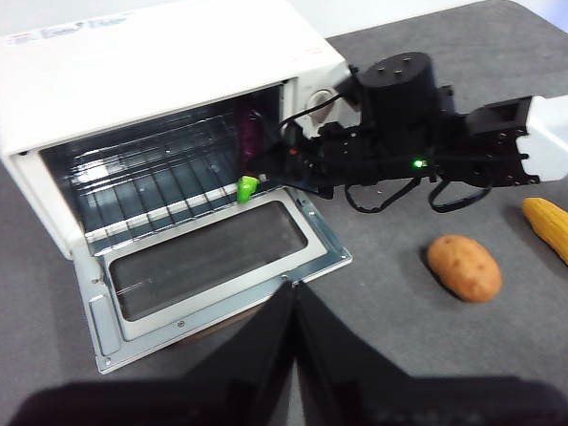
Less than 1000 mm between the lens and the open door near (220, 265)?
Yes.
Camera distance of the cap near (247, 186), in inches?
The cap near (247, 186) sits about 21.1 in away.
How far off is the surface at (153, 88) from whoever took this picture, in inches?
Estimated at 17.6 in.
